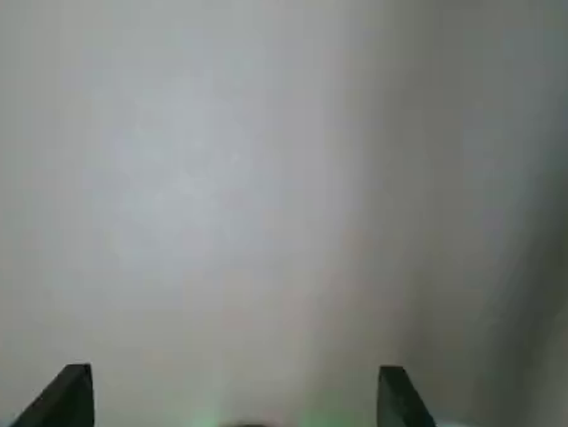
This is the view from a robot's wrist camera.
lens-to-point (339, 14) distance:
54.4 cm
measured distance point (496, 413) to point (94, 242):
60.9 cm
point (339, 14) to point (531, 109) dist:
24.8 cm
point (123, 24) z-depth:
54.8 cm
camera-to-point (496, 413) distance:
69.9 cm
